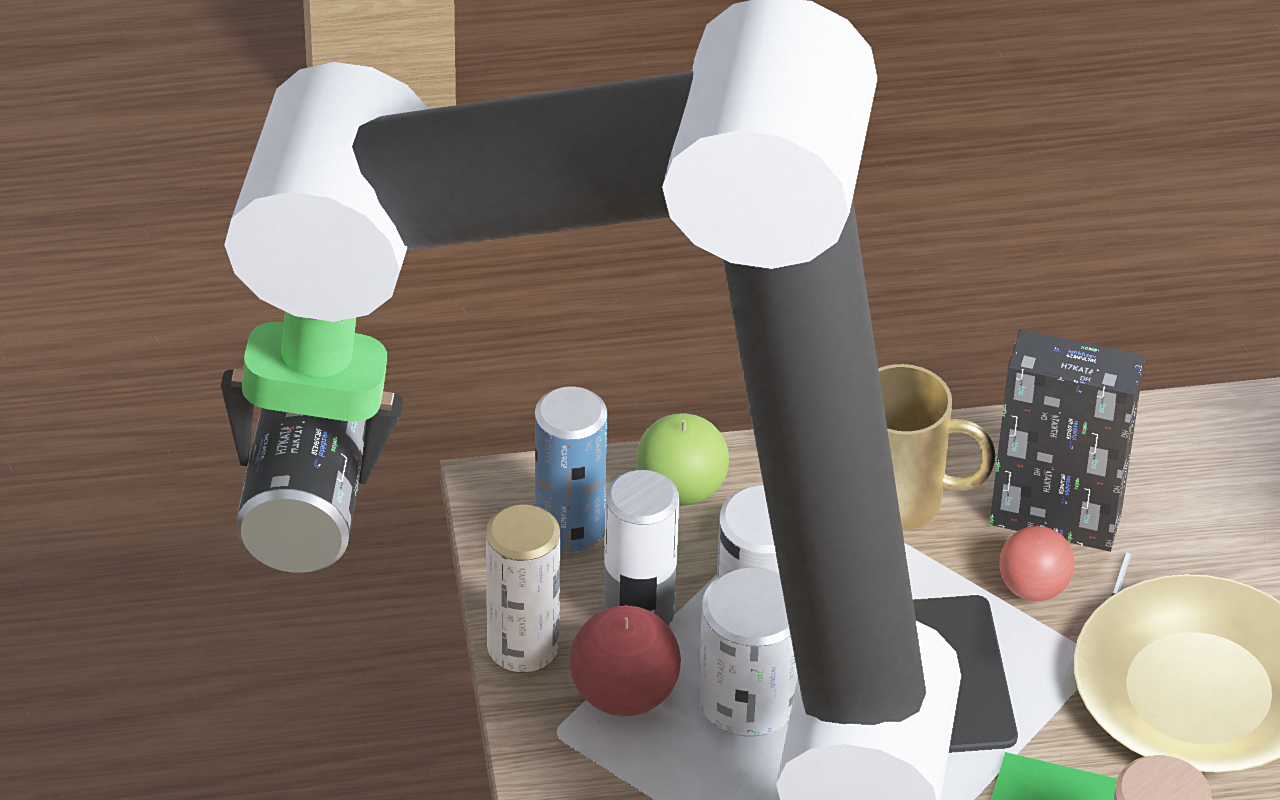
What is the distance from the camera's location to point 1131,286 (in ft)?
14.31

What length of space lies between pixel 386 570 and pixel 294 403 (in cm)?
131.0

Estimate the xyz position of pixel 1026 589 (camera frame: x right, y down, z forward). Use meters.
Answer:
(0.287, 0.140, 3.232)

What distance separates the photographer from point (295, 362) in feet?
9.10

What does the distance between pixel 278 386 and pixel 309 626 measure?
4.202 feet

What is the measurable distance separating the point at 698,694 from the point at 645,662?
6.9cm

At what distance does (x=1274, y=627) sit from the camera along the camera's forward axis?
3230 millimetres

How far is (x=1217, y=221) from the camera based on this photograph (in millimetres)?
4428

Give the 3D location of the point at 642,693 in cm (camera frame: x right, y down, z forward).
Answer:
(0.2, 21.1, 313.5)

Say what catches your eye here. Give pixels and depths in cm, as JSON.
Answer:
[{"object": "plate", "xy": [1186, 671], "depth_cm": 321.4}]

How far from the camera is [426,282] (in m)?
4.35

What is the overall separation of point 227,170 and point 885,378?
4.380ft

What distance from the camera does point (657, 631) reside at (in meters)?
3.15

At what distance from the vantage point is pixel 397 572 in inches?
160.77

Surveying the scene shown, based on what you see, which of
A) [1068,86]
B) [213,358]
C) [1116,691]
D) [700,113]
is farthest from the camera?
[1068,86]

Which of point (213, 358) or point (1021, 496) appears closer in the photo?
point (1021, 496)

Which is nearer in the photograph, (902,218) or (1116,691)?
(1116,691)

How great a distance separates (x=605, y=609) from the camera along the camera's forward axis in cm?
316.7
